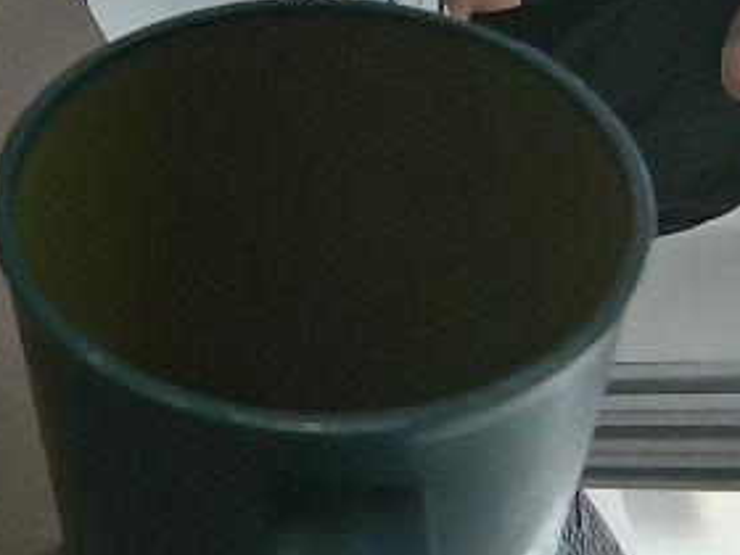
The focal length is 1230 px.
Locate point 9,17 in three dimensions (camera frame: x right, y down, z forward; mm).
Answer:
(-141, -102, 466)

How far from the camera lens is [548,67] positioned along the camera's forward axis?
156 millimetres

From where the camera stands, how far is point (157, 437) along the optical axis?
122 millimetres

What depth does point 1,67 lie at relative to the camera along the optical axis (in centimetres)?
46.0

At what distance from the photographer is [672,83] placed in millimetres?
1604

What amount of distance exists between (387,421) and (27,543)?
1.249ft

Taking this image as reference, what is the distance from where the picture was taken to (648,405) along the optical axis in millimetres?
595

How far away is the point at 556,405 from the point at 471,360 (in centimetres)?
5.7

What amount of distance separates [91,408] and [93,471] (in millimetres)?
11

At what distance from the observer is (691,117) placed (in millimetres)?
1627

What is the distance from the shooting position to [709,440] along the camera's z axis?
0.59 metres

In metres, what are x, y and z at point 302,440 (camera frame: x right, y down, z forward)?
(-0.006, 0.015, 0.116)

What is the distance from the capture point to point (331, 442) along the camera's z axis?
0.12m

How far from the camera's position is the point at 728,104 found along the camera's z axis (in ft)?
5.36

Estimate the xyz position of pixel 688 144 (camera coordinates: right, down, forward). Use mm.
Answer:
(414, -176, 1642)

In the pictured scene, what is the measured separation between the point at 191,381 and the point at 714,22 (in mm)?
1515
